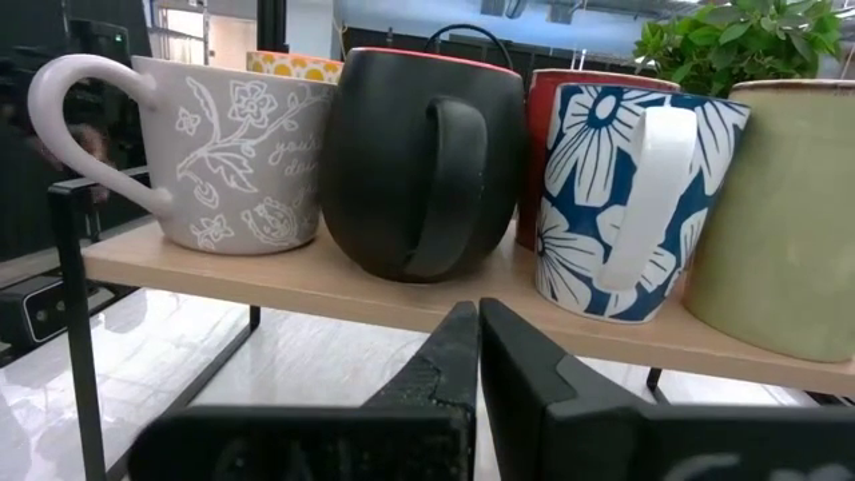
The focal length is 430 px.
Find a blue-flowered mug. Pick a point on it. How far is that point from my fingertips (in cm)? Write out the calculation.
Where the fingertips would meet: pixel (471, 315), depth ~ 10.9 cm
Blue-flowered mug: pixel (643, 142), depth ~ 15.3 cm
Forward = object depth - fingertip depth = 15.3 - 10.9 = 4.4 cm
Right of the fingertips ~ 6.6 cm
Down from the fingertips ~ -5.4 cm
Total distance = sqrt(forward**2 + right**2 + down**2) = sqrt(4.4**2 + 6.6**2 + (-5.4)**2) = 9.6 cm
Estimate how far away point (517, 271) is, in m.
0.25
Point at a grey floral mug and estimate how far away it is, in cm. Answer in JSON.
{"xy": [233, 122], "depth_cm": 18.7}
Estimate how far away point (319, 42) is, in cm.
387.7
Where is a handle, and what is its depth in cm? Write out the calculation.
Position in the image: (461, 124)
Edge pixels: (437, 274), (462, 102)
Apparent span = sqrt((462 - 437)**2 + (274 - 102)**2) = 174 px
Actual span ~ 6.7 cm
Distance = focal length * actual span / apparent span = 430 * 6.7 / 174 = 16.6 cm
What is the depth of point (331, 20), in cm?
379.8
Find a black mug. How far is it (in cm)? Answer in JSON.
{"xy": [422, 161], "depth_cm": 17.2}
